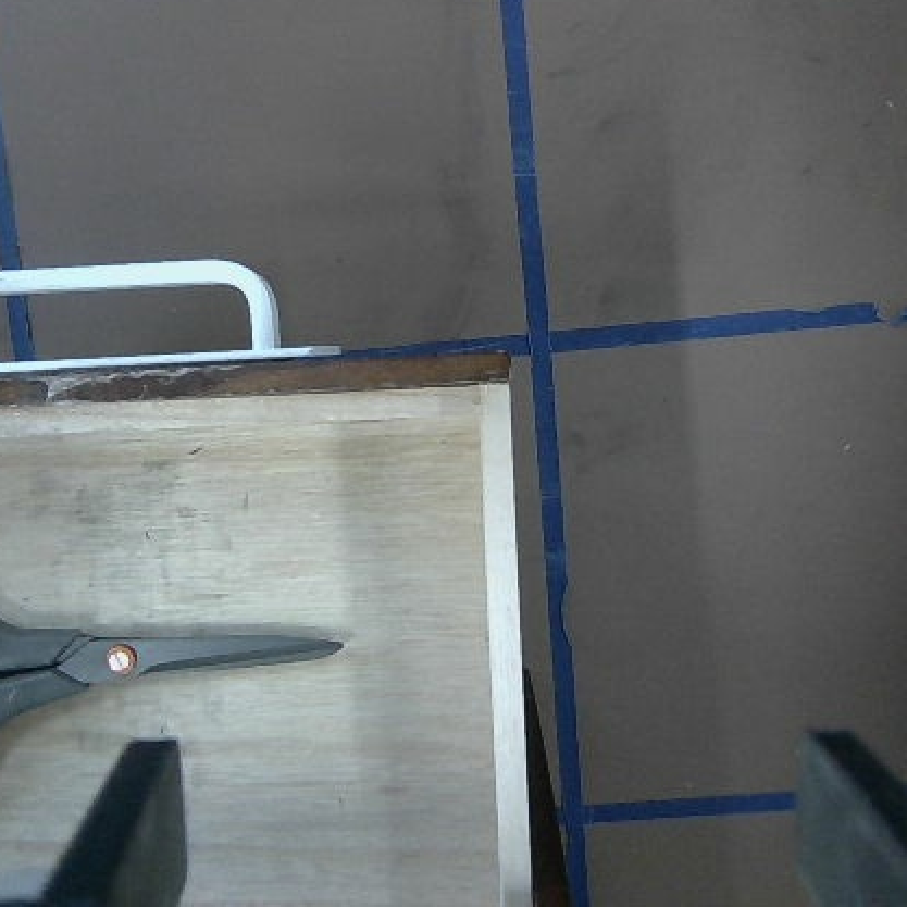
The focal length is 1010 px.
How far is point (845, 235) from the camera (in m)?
0.46
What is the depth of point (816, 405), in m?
0.47
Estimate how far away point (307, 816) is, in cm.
37.5
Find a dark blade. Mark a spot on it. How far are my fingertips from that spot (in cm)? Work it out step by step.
Where the fingertips would meet: at (482, 756), depth ≈ 16.0 cm
Dark blade: at (105, 657), depth ≈ 37.1 cm
Forward = object depth − fingertip depth = 37.1 − 16.0 = 21.1 cm
Right of the fingertips ≈ -12.5 cm
Down from the fingertips ≈ 4.3 cm
Straight-line distance = √(forward² + right² + down²) = √(21.1² + (-12.5)² + 4.3²) = 24.9 cm
